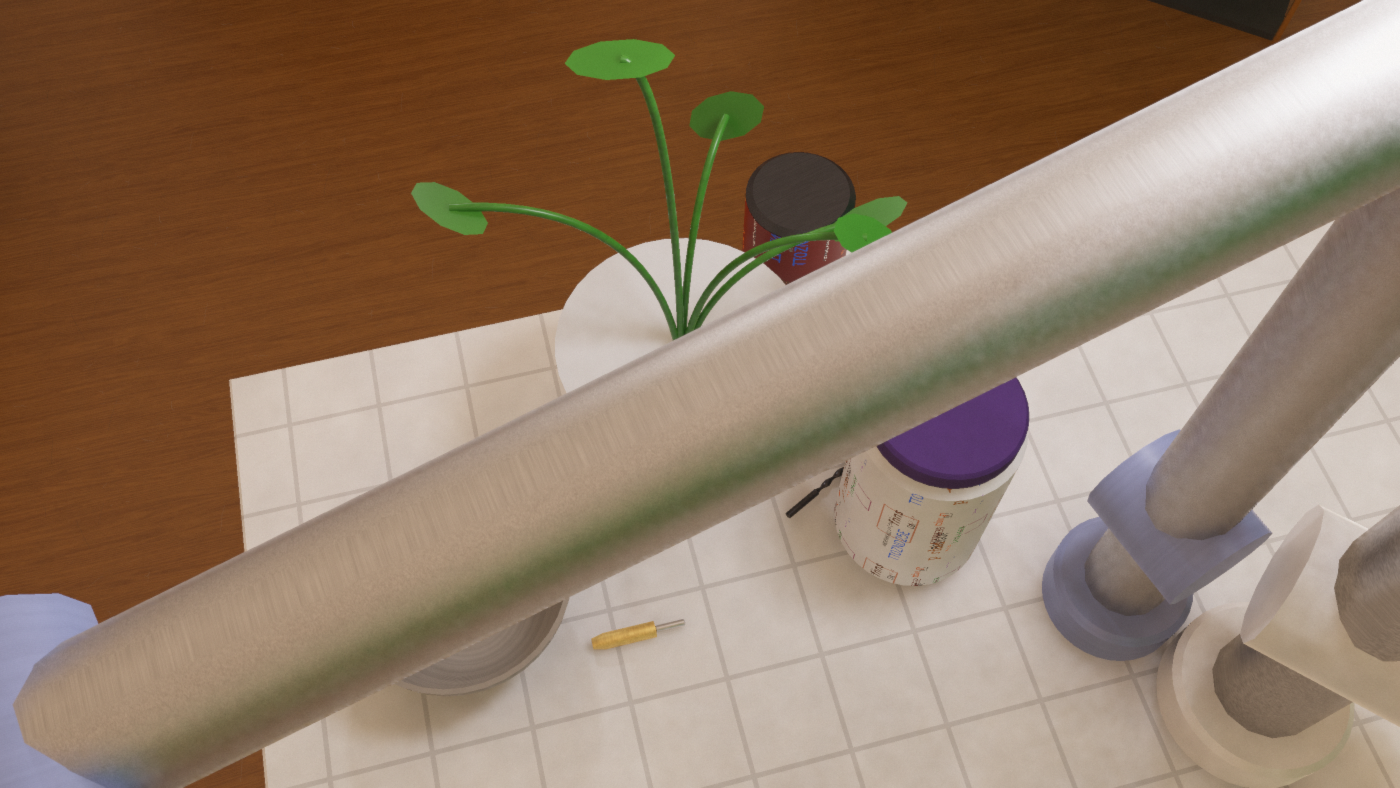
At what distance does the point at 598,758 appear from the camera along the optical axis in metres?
0.71

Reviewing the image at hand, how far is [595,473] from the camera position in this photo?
0.30 meters

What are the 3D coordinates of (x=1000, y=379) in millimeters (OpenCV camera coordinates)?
(75, -4, 312)

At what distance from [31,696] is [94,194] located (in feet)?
6.19

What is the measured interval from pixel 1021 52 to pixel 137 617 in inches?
80.59

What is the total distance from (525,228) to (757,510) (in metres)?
1.25

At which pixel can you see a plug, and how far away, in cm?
(632,634), 73.1 cm

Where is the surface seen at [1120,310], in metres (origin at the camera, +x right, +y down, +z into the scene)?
(0.104, -0.021, 0.309)

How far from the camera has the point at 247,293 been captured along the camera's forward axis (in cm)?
188.5

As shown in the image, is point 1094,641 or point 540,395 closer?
point 1094,641

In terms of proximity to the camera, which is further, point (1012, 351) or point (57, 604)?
point (57, 604)

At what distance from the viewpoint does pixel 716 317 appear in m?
0.70

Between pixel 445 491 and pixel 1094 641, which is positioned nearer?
pixel 445 491

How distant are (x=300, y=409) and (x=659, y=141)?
14.97 inches

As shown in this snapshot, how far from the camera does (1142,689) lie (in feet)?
2.38

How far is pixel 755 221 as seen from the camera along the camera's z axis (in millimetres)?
742

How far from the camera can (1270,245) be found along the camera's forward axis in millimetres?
311

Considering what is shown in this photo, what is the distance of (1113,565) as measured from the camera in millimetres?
680
